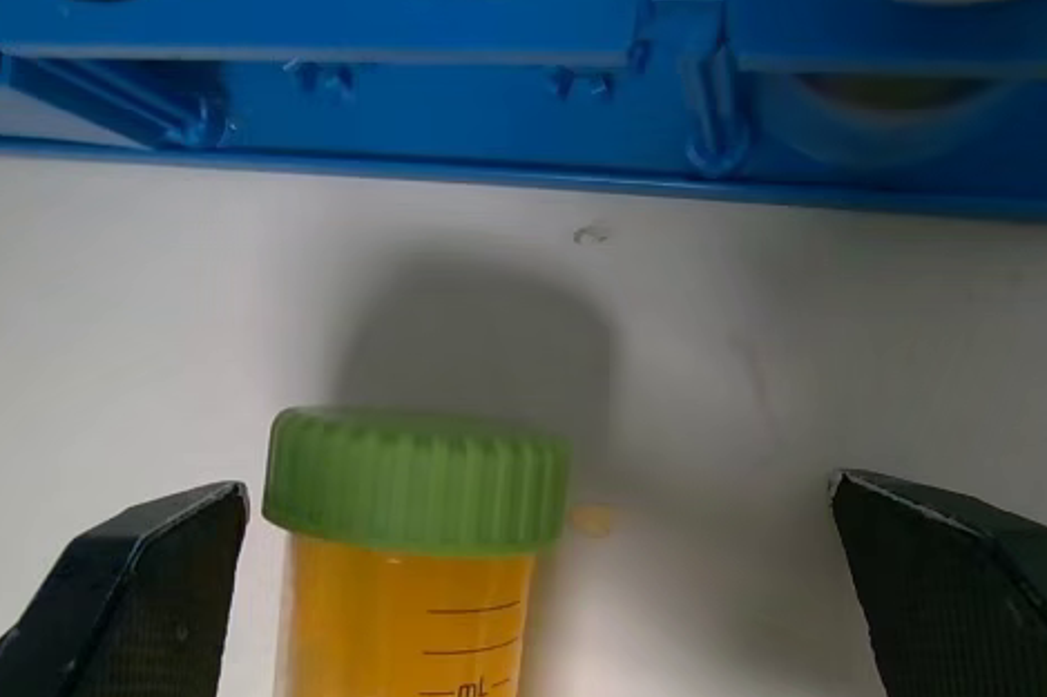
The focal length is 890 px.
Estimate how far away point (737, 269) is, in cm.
10.6
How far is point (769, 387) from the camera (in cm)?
10.5
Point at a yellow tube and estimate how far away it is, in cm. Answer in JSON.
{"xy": [405, 642], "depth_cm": 9.4}
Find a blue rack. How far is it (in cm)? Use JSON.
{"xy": [583, 41], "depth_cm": 6.7}
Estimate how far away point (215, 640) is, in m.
0.092
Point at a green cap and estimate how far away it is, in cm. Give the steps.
Pixel: (364, 476)
Edge pixels: (270, 468), (565, 497)
Apparent span = sqrt((565 - 270)**2 + (497 - 468)**2) = 296 px
Actual span ~ 3.2 cm
Distance = focal length * actual span / apparent span = 890 * 3.2 / 296 = 9.6 cm
